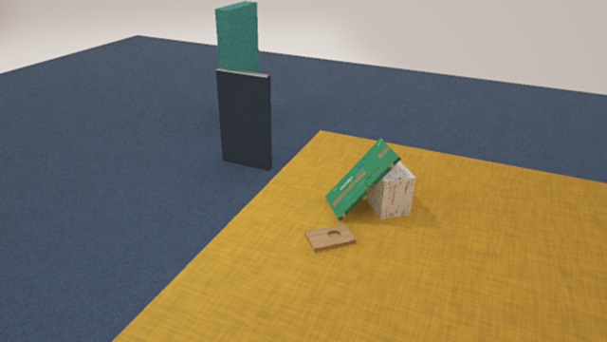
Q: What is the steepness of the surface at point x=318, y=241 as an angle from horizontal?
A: 1°.
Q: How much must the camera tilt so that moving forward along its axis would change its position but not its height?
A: 29°.
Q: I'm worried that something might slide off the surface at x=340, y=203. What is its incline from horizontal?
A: 47°.
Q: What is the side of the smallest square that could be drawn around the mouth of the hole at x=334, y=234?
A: 2.5 centimetres.
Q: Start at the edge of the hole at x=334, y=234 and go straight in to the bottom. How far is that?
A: 0.6 centimetres.
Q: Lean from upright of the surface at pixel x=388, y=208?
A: 0°.
